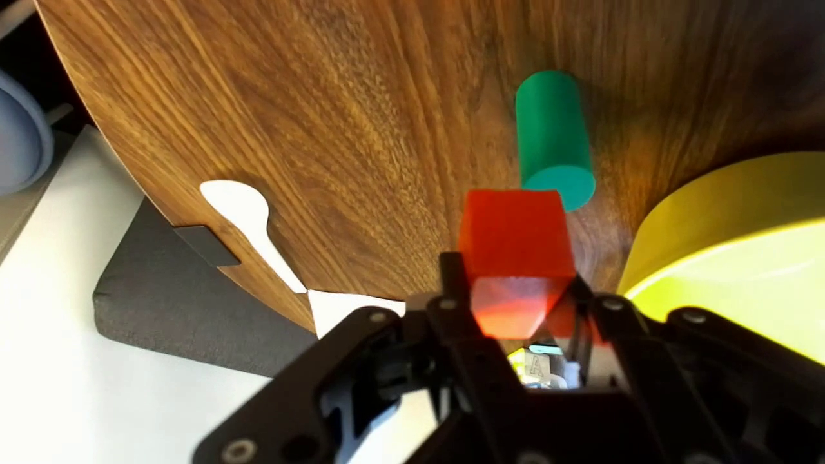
1. Looking at the picture, what's the actual width of the orange block located at x=515, y=234, in centimetres? Leave out the unit.
3.2
2. Depth-wise, the green block located at x=552, y=131 or the orange block located at x=515, y=234: which comes first?
orange block
